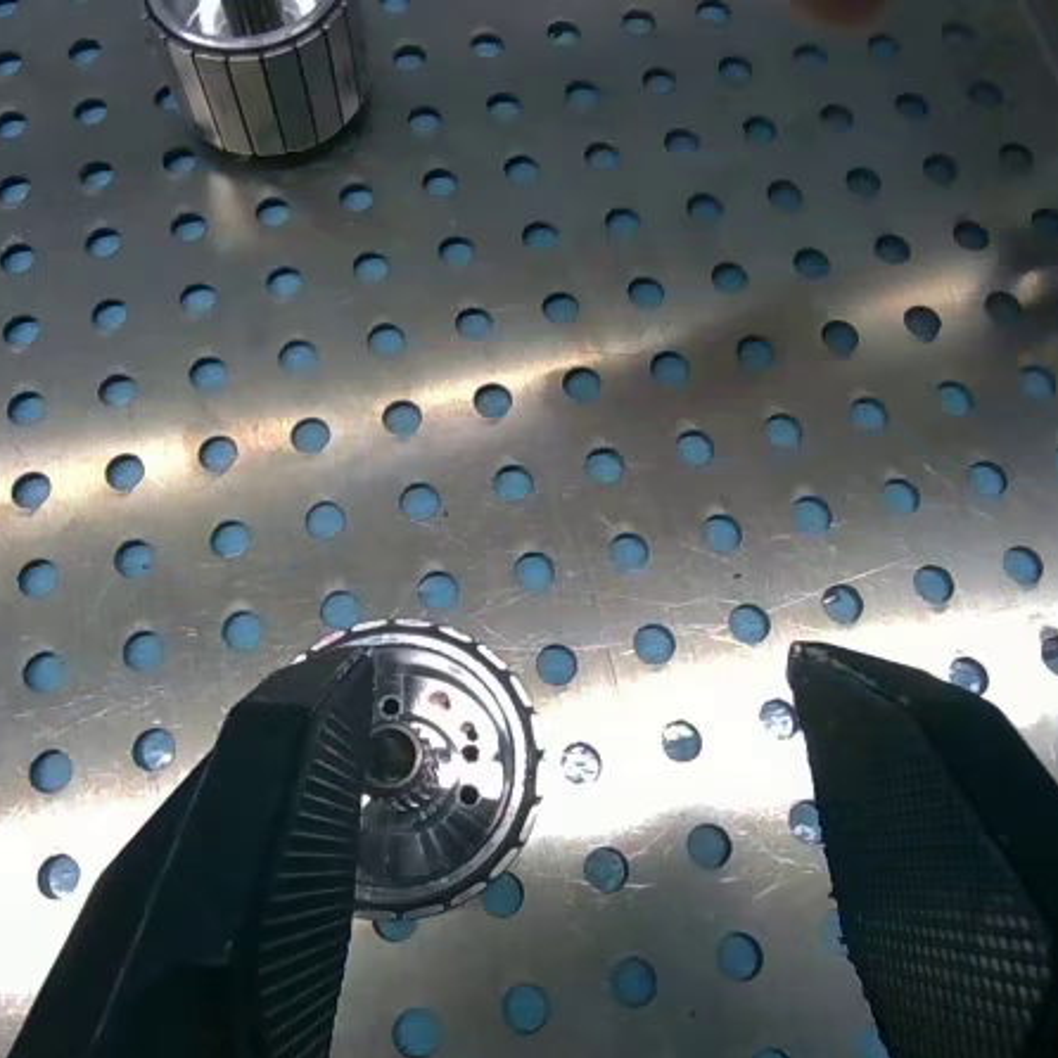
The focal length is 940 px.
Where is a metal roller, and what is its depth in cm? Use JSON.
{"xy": [266, 72], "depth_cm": 19.0}
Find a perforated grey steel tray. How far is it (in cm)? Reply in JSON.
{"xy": [689, 338], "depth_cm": 19.4}
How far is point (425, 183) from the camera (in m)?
0.213
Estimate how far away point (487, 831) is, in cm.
15.7
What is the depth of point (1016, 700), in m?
0.169
